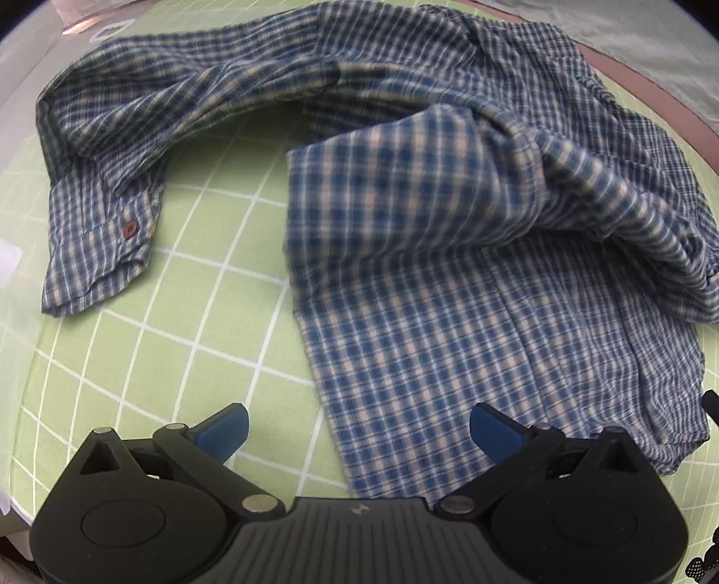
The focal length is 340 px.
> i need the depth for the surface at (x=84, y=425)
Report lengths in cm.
Approximately 14.3 cm.
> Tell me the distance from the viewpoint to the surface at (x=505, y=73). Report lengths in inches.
Approximately 8.3 in.
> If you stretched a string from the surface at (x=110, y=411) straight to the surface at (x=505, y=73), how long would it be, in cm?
Approximately 38.6 cm.
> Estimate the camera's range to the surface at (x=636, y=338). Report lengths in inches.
Approximately 6.8 in.
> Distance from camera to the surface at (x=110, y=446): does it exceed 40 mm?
Yes.
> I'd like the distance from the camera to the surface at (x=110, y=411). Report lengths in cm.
Approximately 14.7 cm.
